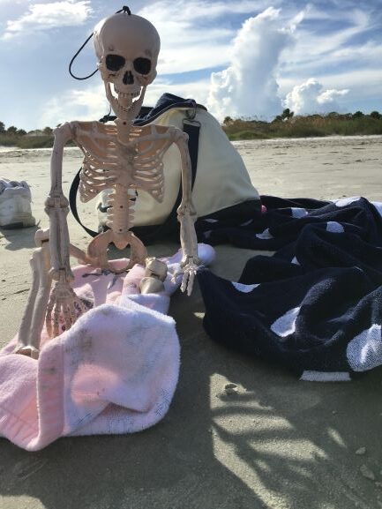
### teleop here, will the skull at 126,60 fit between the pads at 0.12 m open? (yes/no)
Yes

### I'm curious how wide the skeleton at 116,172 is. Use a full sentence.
The skeleton at 116,172 is approximately 0.167 m in width.

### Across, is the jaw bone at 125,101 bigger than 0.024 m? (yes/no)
Yes

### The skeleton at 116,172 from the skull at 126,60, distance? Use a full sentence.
The vector from the skeleton at 116,172 to the skull at 126,60 has a length of 0.140 m.

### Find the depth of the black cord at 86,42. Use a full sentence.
The range from the camera to the black cord at 86,42 is 0.938 m.

